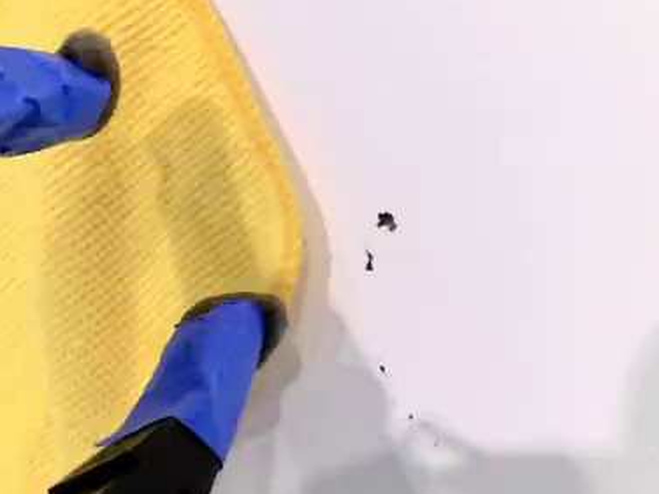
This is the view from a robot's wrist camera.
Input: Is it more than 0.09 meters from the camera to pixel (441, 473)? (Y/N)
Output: Y.
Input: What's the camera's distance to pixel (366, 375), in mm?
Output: 143
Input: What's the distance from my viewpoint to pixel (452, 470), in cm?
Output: 13.9
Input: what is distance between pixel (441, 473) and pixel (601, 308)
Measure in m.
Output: 0.041
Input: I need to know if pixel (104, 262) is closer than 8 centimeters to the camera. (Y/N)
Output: N.
